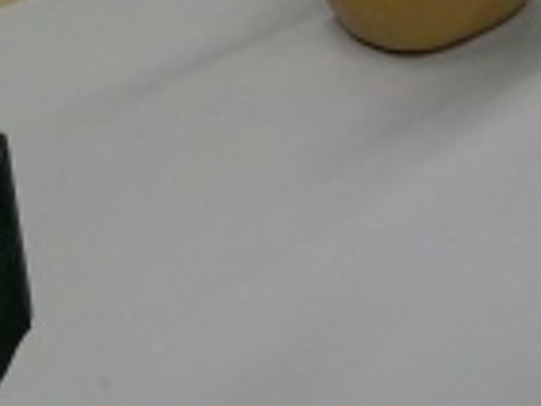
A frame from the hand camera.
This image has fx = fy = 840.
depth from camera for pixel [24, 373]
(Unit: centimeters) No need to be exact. 22 centimeters.
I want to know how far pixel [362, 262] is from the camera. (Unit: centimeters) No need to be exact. 23 centimeters.
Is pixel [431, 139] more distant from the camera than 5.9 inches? Yep.
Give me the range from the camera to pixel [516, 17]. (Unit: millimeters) 320 millimeters.
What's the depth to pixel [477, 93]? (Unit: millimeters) 284 millimeters.
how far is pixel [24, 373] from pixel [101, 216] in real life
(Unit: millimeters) 60 millimeters.
